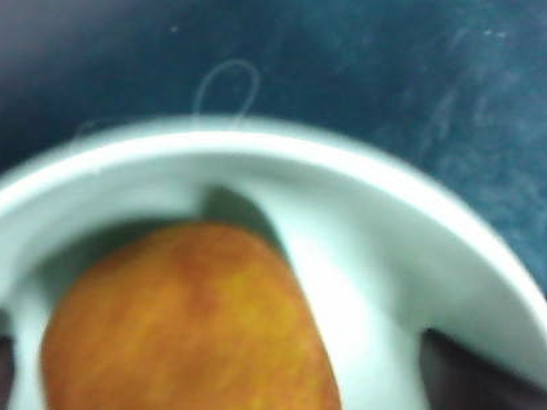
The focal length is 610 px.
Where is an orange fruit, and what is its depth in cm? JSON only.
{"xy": [190, 378], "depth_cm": 10.3}
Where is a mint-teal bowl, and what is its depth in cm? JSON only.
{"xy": [224, 143], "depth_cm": 12.3}
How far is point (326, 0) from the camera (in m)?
0.150
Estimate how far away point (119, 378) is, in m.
0.103
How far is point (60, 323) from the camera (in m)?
0.110
